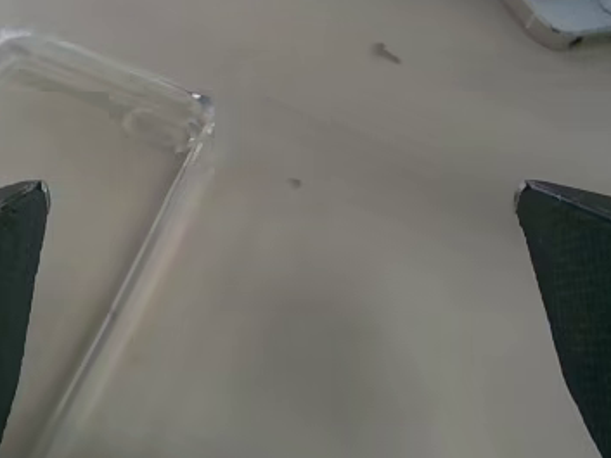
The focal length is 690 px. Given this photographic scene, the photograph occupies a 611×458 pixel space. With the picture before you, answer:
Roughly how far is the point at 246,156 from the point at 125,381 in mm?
57

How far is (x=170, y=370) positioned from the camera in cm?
11.9

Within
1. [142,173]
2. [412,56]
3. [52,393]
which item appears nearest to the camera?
[52,393]

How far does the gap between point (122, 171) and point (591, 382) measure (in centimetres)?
9.3

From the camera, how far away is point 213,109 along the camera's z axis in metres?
0.154

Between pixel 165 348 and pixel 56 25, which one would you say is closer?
pixel 165 348

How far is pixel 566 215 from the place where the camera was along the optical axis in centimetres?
9.3

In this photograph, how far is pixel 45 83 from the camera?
5.77 inches

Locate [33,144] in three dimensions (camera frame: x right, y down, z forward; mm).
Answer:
(-57, -18, 138)

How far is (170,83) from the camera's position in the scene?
0.509 feet

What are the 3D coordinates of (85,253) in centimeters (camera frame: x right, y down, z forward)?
(-4.2, 0.5, 12.7)

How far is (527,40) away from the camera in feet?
0.649

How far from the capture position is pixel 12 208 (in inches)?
3.36

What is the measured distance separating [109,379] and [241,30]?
96mm

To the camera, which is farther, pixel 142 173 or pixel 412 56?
pixel 412 56

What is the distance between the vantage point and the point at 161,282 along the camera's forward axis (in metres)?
0.128

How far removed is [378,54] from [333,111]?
27 millimetres
